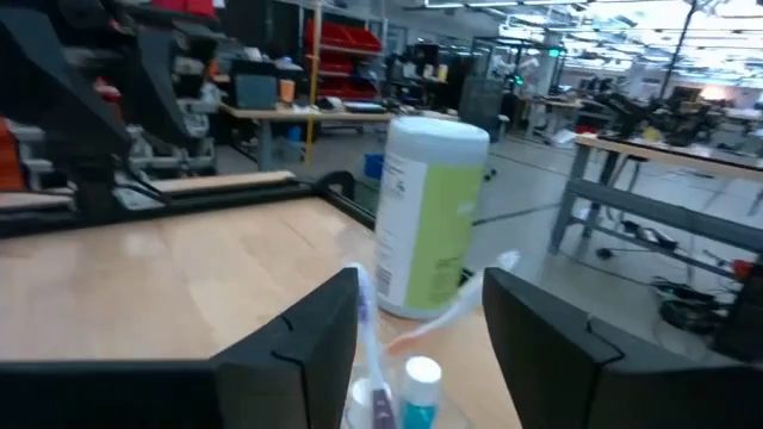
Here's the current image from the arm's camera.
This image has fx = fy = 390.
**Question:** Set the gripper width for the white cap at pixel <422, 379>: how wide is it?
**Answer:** approx. 2.2 centimetres

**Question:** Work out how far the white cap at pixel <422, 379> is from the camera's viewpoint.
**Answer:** approx. 23.2 centimetres

